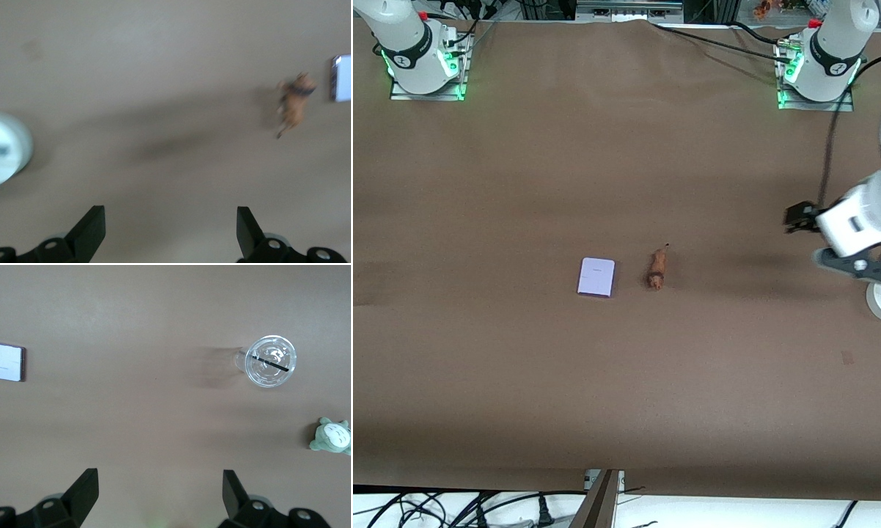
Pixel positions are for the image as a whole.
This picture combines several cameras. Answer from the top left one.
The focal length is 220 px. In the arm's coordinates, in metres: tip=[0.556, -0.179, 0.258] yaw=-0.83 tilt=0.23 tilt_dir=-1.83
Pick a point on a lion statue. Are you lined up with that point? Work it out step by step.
Lion statue: pixel (295, 101)
Spot straight below the gripper: (162, 121)
Error right in the picture ≈ 0.239 m
Error up in the picture ≈ 0.035 m
Picture right, in the arm's axes = (cos(yaw), sin(yaw)) = (cos(-0.83), sin(-0.83)) = (0.675, -0.738)
Picture up, in the arm's axes = (-sin(yaw), cos(yaw)) = (0.738, 0.675)
Move = error right × picture right + error up × picture up = 0.239 × (0.675, -0.738) + 0.035 × (0.738, 0.675) = (0.187, -0.153) m
New position = tip + move = (0.556, -0.179) + (0.187, -0.153) = (0.743, -0.332) m
Length of the move = √(0.187² + (-0.153)²) = 0.242 m
Lined up (within 0.02 m)? 0.242 ≥ 0.02, so no
